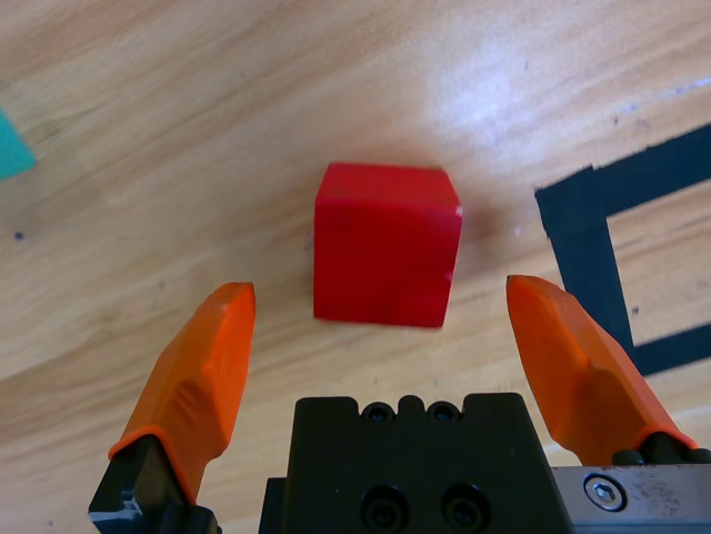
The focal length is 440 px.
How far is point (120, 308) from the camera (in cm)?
18.8
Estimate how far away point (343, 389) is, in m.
0.203
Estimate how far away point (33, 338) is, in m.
0.199
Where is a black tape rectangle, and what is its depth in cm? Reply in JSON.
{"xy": [593, 251], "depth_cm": 16.2}
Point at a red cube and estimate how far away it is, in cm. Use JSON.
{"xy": [384, 244], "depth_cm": 12.1}
